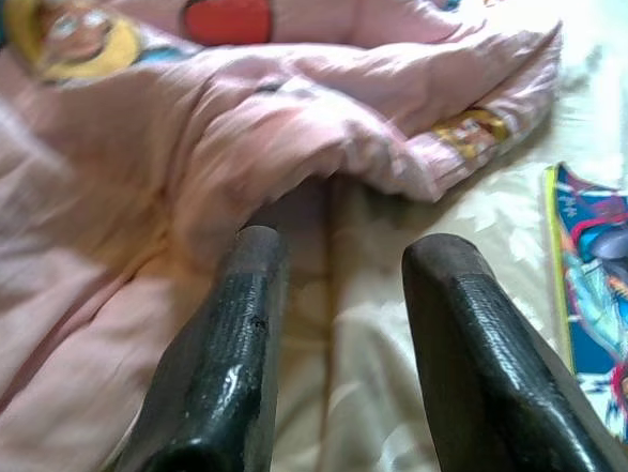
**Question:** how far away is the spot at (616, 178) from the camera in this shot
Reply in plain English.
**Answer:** From the viewpoint of this photo, the spot at (616, 178) is 14.9 inches away.

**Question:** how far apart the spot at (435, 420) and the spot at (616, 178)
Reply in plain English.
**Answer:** The distance from the spot at (435, 420) to the spot at (616, 178) is 15.5 inches.

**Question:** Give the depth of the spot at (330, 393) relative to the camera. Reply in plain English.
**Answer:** The image puts the spot at (330, 393) at a depth of 8.6 inches.

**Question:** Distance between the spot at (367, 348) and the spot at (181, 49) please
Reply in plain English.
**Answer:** From the spot at (367, 348) to the spot at (181, 49) it is 7.8 inches.

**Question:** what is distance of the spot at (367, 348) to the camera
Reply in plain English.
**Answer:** In camera coordinates, the spot at (367, 348) has a depth of 9.1 inches.

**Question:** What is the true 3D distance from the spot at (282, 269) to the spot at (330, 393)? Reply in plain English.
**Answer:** Going straight from the spot at (282, 269) to the spot at (330, 393) covers 5.8 inches.

